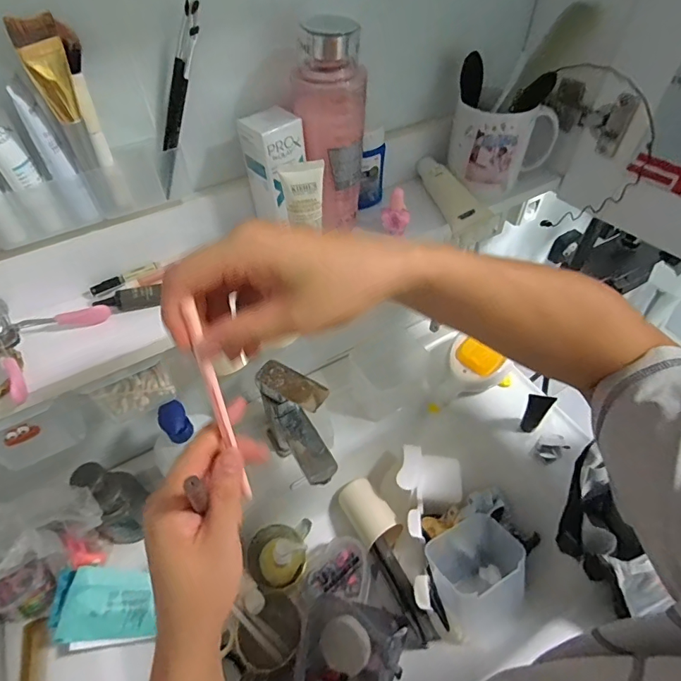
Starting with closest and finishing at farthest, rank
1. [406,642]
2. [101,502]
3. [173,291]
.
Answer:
[173,291] → [101,502] → [406,642]

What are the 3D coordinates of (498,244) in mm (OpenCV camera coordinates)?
(322, -199, 883)

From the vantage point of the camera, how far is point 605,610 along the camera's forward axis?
1.812 ft

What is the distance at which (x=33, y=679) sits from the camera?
20.04 inches

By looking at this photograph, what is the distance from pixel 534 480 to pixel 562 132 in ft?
1.589

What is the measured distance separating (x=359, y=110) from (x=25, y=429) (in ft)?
1.278

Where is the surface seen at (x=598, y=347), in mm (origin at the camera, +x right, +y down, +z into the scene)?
(164, 4, 282)

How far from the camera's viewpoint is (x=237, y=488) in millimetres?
256

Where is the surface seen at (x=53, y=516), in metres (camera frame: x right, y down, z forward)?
(-0.307, 0.187, 0.466)

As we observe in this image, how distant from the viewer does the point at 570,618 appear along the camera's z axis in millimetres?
568

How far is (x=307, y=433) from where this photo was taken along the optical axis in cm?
58.2

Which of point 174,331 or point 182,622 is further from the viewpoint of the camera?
point 182,622

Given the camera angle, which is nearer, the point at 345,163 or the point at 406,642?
the point at 345,163

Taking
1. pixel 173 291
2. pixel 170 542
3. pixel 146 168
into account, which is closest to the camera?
pixel 173 291

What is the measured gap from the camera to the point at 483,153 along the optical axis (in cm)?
44.7

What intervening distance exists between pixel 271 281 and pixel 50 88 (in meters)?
0.218

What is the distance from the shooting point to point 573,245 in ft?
2.789

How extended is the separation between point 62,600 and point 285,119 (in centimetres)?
59.1

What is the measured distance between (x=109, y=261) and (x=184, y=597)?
0.984 ft

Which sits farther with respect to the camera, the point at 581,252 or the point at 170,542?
the point at 581,252

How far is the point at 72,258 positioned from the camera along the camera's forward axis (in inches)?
15.52

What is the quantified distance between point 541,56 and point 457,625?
0.716 m

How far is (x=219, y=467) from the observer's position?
0.841 feet
